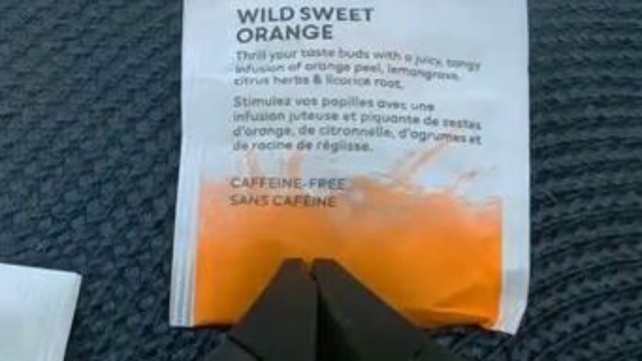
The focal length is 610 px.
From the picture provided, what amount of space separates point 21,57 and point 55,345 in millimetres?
62

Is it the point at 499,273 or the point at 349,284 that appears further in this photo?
the point at 499,273

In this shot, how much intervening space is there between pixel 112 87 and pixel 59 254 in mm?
37

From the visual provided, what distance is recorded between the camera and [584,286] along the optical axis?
0.397 ft

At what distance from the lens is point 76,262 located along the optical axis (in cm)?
10.8

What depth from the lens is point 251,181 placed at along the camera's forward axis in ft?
0.369

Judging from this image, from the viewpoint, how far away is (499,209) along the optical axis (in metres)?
0.119

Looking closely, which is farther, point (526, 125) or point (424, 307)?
point (526, 125)

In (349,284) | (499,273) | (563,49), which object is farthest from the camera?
(563,49)

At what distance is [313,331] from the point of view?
0.262ft

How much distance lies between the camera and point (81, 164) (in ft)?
0.381

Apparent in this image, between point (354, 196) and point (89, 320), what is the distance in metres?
0.053

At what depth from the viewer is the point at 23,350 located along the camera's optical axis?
3.91 inches

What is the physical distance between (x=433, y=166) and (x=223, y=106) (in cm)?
4.2

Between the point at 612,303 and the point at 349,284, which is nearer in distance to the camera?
the point at 349,284

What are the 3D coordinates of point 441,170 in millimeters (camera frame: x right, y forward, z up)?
(22, 118, 2)

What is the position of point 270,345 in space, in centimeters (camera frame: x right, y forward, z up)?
(-0.6, 7.3, -2.0)

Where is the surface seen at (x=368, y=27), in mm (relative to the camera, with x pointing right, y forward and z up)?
(9, 125, 31)

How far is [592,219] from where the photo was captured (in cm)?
12.7

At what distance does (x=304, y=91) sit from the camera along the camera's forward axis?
0.119m

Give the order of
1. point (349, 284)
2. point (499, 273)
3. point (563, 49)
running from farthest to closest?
point (563, 49) → point (499, 273) → point (349, 284)

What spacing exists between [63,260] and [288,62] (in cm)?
5.7
